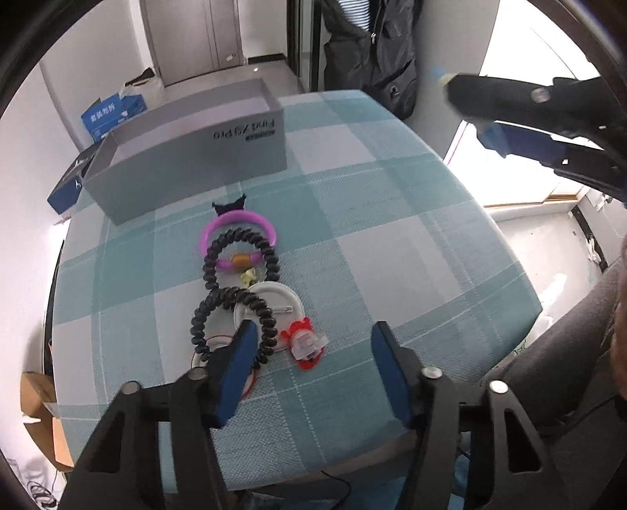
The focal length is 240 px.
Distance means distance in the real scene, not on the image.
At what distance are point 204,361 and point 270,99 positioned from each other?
0.708ft

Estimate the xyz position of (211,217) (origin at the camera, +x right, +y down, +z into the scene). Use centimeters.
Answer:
(-8.3, -4.0, 18.2)

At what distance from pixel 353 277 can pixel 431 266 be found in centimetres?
6.2

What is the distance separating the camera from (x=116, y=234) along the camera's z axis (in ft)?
0.566

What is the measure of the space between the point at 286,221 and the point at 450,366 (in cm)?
15.7

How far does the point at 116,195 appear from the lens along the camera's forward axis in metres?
0.151

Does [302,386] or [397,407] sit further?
[302,386]

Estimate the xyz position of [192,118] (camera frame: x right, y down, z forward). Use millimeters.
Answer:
(-131, -163, 203)

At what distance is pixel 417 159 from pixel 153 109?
0.288 m

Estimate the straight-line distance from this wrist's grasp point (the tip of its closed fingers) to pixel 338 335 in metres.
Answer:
0.021

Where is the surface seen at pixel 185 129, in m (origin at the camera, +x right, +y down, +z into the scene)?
(-0.141, -0.153, 0.209)

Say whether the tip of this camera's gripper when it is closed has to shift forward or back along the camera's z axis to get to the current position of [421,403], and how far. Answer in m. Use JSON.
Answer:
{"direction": "back", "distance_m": 0.067}

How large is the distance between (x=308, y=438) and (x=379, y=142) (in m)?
0.273

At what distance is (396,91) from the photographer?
352 millimetres

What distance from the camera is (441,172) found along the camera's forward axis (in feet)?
0.700

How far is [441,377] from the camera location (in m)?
0.071

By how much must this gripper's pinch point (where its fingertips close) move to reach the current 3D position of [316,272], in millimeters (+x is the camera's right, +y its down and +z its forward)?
(2, -32, 32)

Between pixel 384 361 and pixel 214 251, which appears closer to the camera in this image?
pixel 384 361

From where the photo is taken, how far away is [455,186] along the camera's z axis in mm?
204

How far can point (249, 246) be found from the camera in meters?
0.170

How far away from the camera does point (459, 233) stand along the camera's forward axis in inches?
7.03

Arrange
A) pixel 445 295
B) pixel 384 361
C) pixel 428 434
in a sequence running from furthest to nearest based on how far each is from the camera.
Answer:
pixel 445 295 → pixel 384 361 → pixel 428 434

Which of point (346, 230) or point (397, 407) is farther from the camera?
point (346, 230)

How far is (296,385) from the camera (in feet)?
0.422

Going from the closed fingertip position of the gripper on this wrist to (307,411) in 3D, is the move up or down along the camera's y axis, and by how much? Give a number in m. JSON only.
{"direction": "down", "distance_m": 0.048}

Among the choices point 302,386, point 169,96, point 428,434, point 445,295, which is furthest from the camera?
point 169,96

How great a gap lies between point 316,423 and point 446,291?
0.125 m
